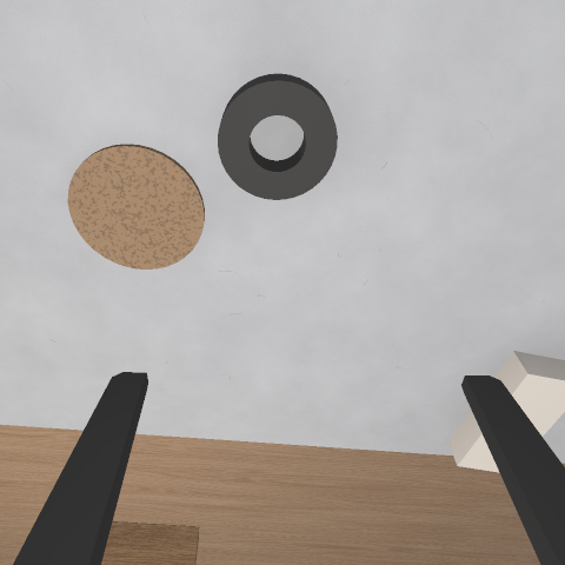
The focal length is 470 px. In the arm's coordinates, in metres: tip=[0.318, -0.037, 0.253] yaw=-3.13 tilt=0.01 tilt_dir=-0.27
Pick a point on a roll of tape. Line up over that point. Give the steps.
Roll of tape: at (288, 170)
Spot straight below the gripper: (282, 118)
Offset right in the picture ≈ 0.004 m
Offset up in the picture ≈ -0.024 m
Picture right, in the arm's axes = (cos(yaw), sin(yaw)) = (cos(-3.13), sin(-3.13)) = (-1.000, -0.012)
Picture up, in the arm's axes = (-sin(yaw), cos(yaw)) = (0.012, -1.000)
Move = offset right · picture right + offset up · picture up = 0.004 · (-1.000, -0.012) + (-0.024) · (0.012, -1.000) = (-0.004, 0.024) m
New position = tip + move = (0.318, -0.037) + (-0.004, 0.024) = (0.314, -0.013) m
Length of the move = √((-0.004)² + 0.024²) = 0.024 m
Lined up to begin with (within 0.02 m)? 0.024 ≥ 0.02, so no
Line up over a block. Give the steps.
Block: at (536, 396)
Spot straight below the gripper: (282, 118)
Offset right in the picture ≈ 0.203 m
Offset up in the picture ≈ -0.202 m
Picture right, in the arm's axes = (cos(yaw), sin(yaw)) = (cos(-3.13), sin(-3.13)) = (-1.000, -0.012)
Picture up, in the arm's axes = (-sin(yaw), cos(yaw)) = (0.012, -1.000)
Move = offset right · picture right + offset up · picture up = 0.203 · (-1.000, -0.012) + (-0.202) · (0.012, -1.000) = (-0.205, 0.200) m
New position = tip + move = (0.318, -0.037) + (-0.205, 0.200) = (0.113, 0.163) m
Length of the move = √((-0.205)² + 0.200²) = 0.286 m
Lined up to begin with (within 0.02 m)? 0.286 ≥ 0.02, so no
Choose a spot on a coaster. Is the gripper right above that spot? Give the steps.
Coaster: at (137, 206)
Spot straight below the gripper: (282, 118)
Offset right in the picture ≈ -0.093 m
Offset up in the picture ≈ -0.055 m
Picture right, in the arm's axes = (cos(yaw), sin(yaw)) = (cos(-3.13), sin(-3.13)) = (-1.000, -0.012)
Picture up, in the arm's axes = (-sin(yaw), cos(yaw)) = (0.012, -1.000)
Move = offset right · picture right + offset up · picture up = -0.093 · (-1.000, -0.012) + (-0.055) · (0.012, -1.000) = (0.092, 0.056) m
New position = tip + move = (0.318, -0.037) + (0.092, 0.056) = (0.410, 0.019) m
Length of the move = √(0.092² + 0.056²) = 0.108 m
Lined up (within 0.02 m)? 0.108 ≥ 0.02, so no
